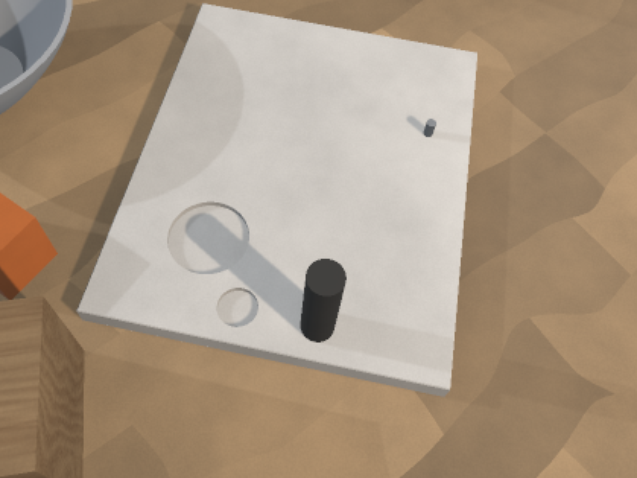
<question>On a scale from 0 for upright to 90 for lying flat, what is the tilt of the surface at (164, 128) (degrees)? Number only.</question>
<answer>90</answer>
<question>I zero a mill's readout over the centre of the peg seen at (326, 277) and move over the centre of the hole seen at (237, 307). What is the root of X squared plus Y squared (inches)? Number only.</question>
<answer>1.3</answer>
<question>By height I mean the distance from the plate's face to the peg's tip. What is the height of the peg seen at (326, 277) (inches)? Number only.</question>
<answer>1.9</answer>
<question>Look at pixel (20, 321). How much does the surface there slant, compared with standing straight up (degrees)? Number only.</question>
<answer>90</answer>
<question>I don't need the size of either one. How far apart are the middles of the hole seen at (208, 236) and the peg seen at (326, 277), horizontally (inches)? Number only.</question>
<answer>2.4</answer>
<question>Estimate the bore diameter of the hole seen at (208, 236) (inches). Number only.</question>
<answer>1.4</answer>
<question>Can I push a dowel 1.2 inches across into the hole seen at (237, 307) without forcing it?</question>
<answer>No</answer>
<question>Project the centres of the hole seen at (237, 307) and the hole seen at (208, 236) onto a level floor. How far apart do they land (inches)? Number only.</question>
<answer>1.4</answer>
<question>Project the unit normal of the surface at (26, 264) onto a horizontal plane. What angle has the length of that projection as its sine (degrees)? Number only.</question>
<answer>90</answer>
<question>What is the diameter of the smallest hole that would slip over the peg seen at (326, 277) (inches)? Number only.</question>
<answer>0.6</answer>
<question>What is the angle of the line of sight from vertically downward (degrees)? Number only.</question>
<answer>28</answer>
